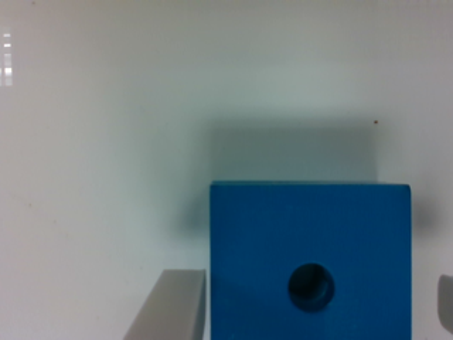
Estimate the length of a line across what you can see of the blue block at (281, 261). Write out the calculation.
True size ≈ 6.4 cm
Opposite edges: (211, 261), (409, 261)
Size in the image = 409 - 211 = 198 px
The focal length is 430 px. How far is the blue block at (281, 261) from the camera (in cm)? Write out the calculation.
Distance = focal length * true size / size in the image = 430 * 6.4 / 198 = 13.9 cm
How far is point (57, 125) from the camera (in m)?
0.169
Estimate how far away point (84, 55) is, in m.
0.169
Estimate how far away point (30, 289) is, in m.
0.169
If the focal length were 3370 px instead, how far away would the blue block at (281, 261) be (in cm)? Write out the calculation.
Distance = focal length * true size / size in the image = 3370 * 6.4 / 198 = 108.9 cm
